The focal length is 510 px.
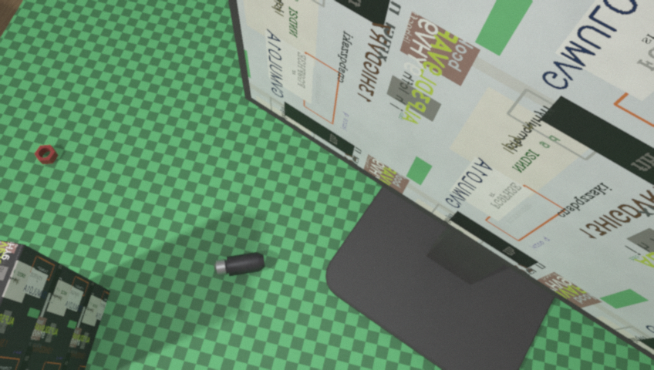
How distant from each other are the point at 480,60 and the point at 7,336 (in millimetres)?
363

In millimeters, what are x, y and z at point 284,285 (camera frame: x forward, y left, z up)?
(542, 45, -107)

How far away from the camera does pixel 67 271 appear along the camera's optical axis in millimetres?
430

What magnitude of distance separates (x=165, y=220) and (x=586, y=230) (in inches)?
16.47

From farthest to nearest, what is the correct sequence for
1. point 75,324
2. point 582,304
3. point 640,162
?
point 75,324
point 582,304
point 640,162

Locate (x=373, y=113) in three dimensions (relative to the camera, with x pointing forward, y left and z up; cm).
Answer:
(36.2, -3.3, 5.1)

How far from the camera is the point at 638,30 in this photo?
19.7 cm

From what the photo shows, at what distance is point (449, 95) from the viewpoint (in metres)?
0.30

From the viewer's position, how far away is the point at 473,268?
1.651ft

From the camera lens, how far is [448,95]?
11.67 inches

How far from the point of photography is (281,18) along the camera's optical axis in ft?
1.10

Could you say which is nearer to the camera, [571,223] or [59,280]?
[571,223]

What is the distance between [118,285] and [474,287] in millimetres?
376

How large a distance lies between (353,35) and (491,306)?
0.35 meters

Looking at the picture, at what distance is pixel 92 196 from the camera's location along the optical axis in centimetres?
56.7

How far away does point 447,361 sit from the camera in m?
0.51

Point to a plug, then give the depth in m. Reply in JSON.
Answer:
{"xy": [240, 264], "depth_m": 0.527}

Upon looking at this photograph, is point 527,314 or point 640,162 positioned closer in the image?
point 640,162

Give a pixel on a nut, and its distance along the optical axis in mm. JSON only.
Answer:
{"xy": [44, 150], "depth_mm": 579}
